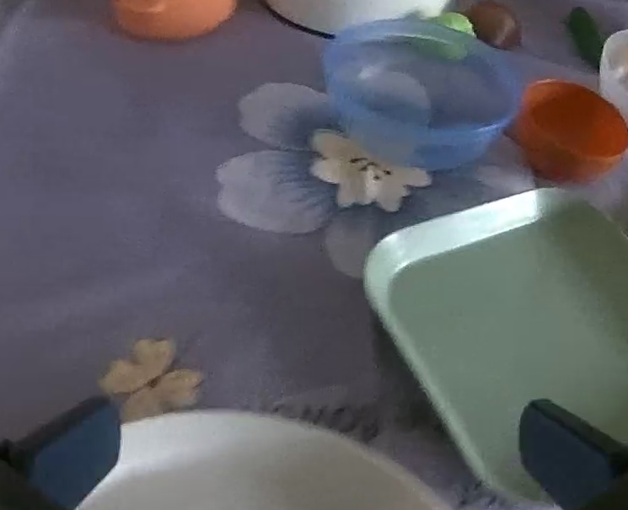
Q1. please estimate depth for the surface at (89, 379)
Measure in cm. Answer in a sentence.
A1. The camera sees the surface at (89, 379) at a depth of 24 centimeters.

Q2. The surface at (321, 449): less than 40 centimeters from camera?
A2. yes

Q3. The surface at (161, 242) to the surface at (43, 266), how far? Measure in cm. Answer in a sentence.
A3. The distance from the surface at (161, 242) to the surface at (43, 266) is 6 centimeters.

